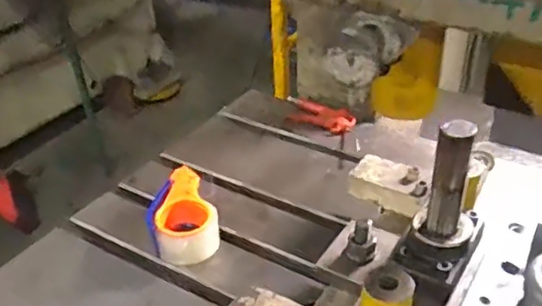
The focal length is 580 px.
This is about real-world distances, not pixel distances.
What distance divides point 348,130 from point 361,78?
0.80 meters

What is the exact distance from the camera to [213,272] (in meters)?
0.84

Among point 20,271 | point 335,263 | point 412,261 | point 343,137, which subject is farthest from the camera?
point 343,137

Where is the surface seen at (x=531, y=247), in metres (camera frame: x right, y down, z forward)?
(0.297, 0.108, 0.643)

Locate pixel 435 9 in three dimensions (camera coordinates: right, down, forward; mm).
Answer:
(92, -80, 321)

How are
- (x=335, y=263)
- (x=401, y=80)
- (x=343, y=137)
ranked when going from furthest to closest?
(x=343, y=137) → (x=335, y=263) → (x=401, y=80)

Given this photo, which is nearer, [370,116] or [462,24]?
[462,24]

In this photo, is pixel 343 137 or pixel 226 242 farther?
pixel 343 137

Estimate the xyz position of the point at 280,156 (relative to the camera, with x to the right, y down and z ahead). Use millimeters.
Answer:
(18, 7, 1077)

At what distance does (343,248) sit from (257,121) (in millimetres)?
485

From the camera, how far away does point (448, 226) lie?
0.64 m

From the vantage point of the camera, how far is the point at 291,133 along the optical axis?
113.7 cm

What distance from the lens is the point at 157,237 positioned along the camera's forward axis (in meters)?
0.85

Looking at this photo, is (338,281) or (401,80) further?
(338,281)

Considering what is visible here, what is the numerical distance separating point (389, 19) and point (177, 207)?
58.6 centimetres

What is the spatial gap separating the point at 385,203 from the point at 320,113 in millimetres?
355

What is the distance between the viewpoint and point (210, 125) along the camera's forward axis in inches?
46.65

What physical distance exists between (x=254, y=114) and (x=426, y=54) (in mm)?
788

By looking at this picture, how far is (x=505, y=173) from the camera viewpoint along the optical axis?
3.271 ft

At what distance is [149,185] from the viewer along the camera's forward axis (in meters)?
1.08

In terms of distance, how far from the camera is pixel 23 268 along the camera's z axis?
83.4 centimetres

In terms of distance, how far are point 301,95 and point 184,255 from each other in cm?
50.7

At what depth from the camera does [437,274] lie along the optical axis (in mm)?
632
